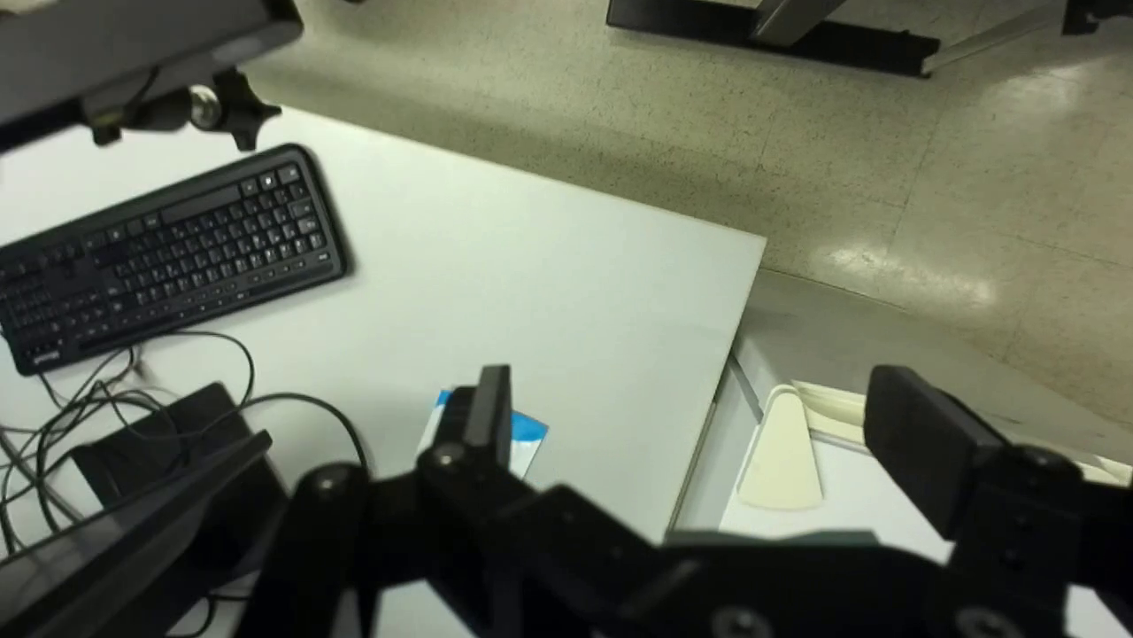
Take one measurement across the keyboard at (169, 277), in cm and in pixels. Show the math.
Real size ≈ 15.7 cm
Endpoints: (141, 196), (186, 325)
Apparent size = √((186 - 141)² + (325 - 196)²) = 137 px
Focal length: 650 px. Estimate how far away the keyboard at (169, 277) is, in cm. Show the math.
Distance from the camera = focal length · real size / apparent size = 650 · 15.7 / 137 = 74.5 cm
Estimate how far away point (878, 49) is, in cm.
133.2
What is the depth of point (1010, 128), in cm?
139.8
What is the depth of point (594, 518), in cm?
9.2
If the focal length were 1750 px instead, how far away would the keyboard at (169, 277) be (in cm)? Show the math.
Distance from the camera = focal length · real size / apparent size = 1750 · 15.7 / 137 = 200.5 cm
